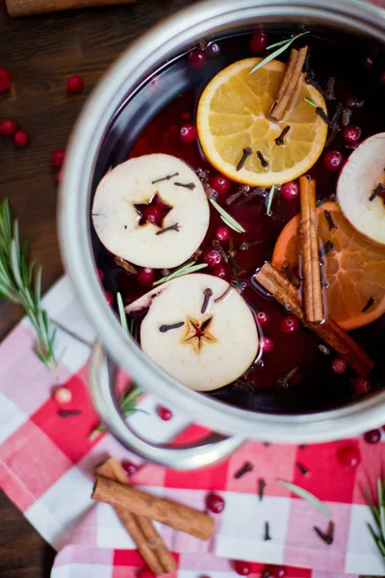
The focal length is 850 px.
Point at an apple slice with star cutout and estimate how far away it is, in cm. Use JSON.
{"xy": [198, 330], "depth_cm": 48.6}
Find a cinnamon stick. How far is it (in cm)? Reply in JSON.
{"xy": [311, 251], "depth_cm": 49.3}
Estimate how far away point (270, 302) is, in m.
0.501
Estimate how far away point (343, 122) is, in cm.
50.4
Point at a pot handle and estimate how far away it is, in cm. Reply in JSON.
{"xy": [134, 439], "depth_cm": 49.1}
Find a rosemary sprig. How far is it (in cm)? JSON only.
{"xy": [277, 51], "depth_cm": 48.3}
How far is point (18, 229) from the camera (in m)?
0.536
